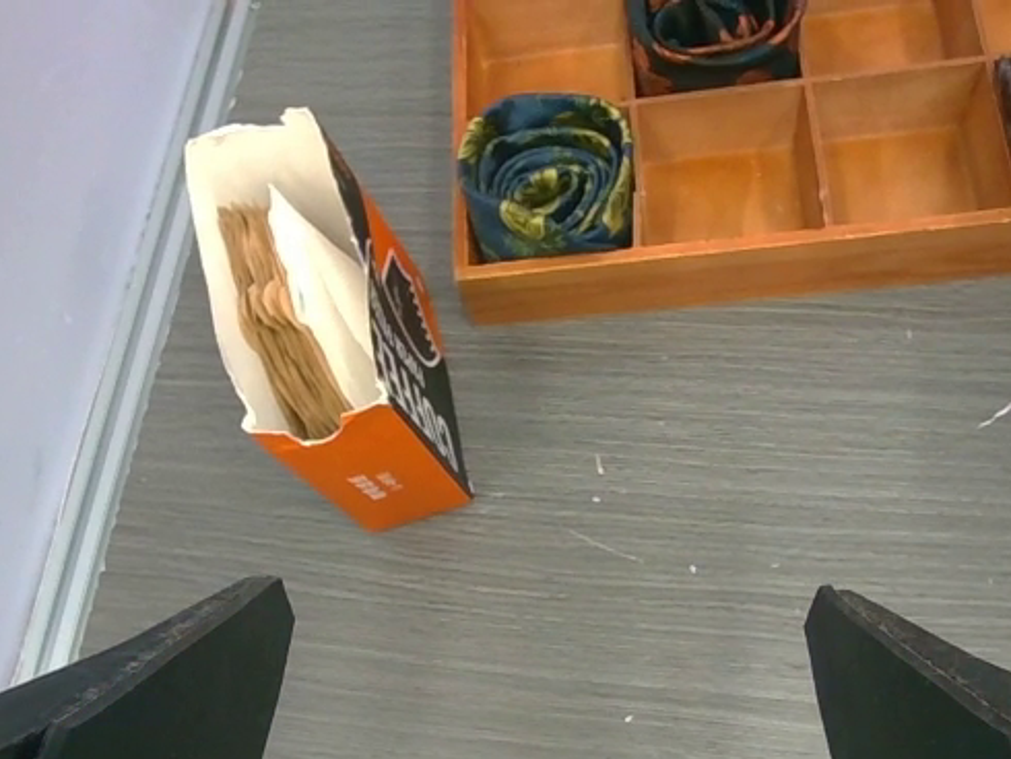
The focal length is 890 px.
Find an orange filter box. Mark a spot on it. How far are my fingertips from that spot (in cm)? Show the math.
Where the fingertips would meet: at (541, 607), depth ≈ 14.9 cm
Orange filter box: at (390, 465), depth ≈ 35.3 cm
Forward = object depth - fingertip depth = 35.3 - 14.9 = 20.4 cm
Right of the fingertips ≈ -6.3 cm
Down from the fingertips ≈ -3.2 cm
Total distance = sqrt(forward^2 + right^2 + down^2) = sqrt(20.4^2 + (-6.3)^2 + (-3.2)^2) = 21.6 cm
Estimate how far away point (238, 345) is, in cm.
33.3
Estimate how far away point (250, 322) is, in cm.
34.3
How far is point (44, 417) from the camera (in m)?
0.487
